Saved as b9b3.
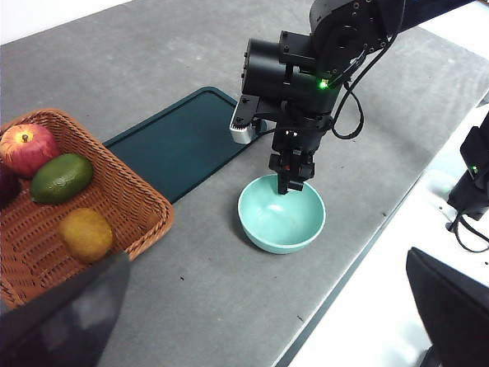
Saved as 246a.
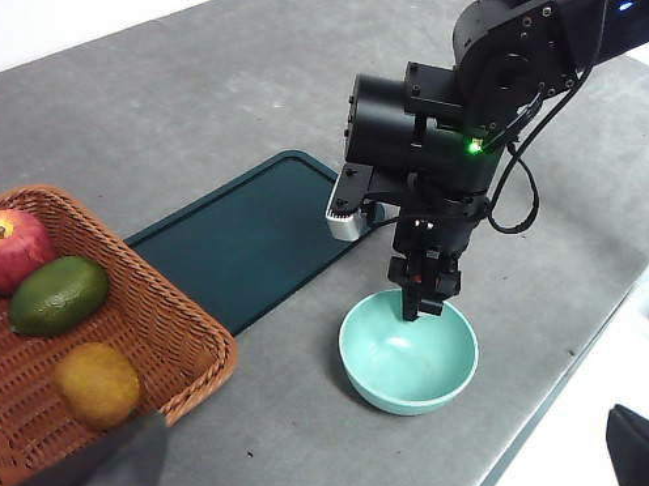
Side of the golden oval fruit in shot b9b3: left.
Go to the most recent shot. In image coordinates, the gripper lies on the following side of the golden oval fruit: right.
